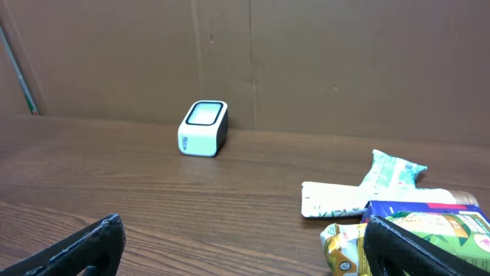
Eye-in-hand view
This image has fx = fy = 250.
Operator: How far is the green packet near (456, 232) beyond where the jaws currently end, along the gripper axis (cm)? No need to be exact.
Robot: Roughly 8 cm ahead of the tips.
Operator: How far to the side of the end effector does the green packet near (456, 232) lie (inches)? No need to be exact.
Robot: Looks like 7 in right.
